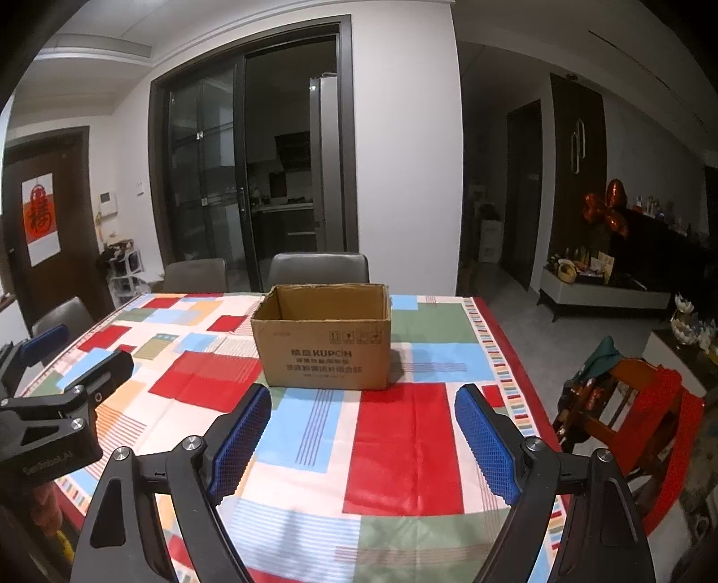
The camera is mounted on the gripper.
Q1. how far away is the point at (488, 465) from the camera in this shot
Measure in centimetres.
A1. 7.9 centimetres

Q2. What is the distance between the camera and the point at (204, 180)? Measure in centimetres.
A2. 156.4 centimetres

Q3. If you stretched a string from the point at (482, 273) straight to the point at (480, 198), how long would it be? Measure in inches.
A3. 42.6 inches

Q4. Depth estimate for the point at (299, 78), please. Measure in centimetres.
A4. 249.9 centimetres

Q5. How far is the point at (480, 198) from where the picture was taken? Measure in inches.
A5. 129.2 inches

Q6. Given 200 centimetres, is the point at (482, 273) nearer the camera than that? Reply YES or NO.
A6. NO

